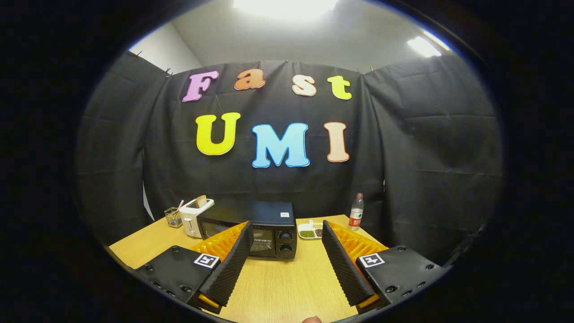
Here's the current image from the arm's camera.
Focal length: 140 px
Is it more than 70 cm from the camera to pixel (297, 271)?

Nope.

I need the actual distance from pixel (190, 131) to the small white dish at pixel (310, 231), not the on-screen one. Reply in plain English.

Straight-line distance, pixel (190, 131) to the small white dish at pixel (310, 231): 105.3 cm.

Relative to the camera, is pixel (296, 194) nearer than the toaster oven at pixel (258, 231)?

Nope.

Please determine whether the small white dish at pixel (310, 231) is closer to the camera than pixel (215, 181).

Yep.

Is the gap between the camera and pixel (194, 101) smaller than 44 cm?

Nope.

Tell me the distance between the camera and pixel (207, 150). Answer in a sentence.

The scene depth at pixel (207, 150) is 85.0 cm.

